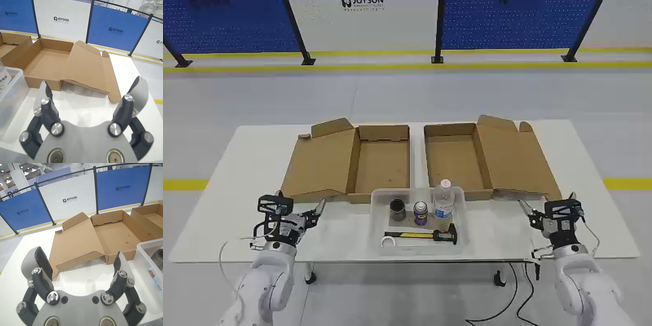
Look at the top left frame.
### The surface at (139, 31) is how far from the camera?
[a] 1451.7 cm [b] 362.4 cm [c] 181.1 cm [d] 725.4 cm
[c]

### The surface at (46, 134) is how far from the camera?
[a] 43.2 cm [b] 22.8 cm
[b]

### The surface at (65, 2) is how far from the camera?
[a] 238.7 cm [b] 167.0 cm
[b]

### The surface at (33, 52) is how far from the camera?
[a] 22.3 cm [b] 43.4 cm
[b]

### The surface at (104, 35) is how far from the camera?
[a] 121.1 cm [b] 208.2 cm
[b]

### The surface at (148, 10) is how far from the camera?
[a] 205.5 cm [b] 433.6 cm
[a]

